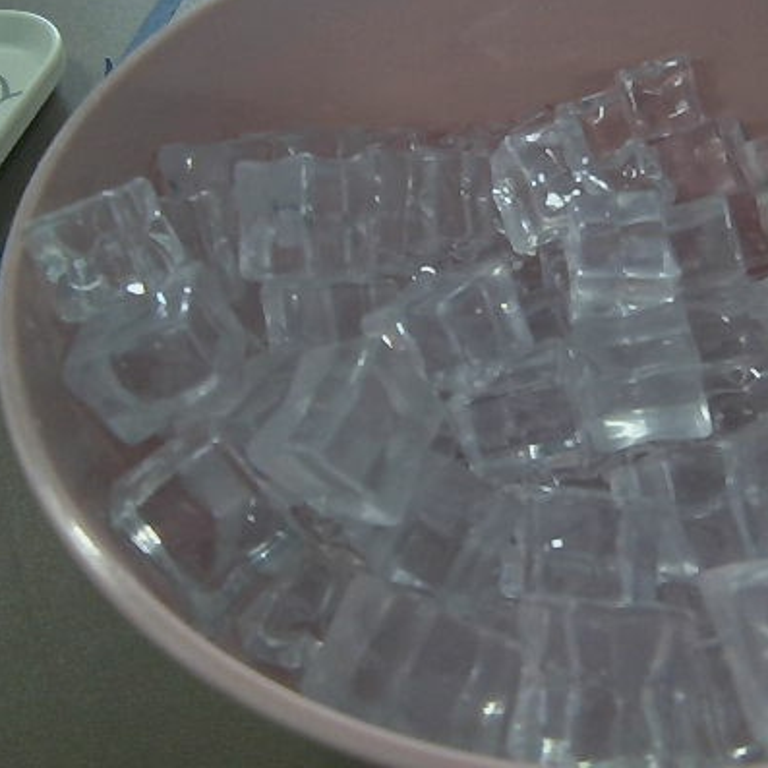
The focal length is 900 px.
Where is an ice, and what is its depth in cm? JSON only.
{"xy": [109, 246], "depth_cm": 17.0}
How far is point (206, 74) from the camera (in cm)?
21.0
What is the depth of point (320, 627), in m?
0.149
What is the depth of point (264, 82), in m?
0.222
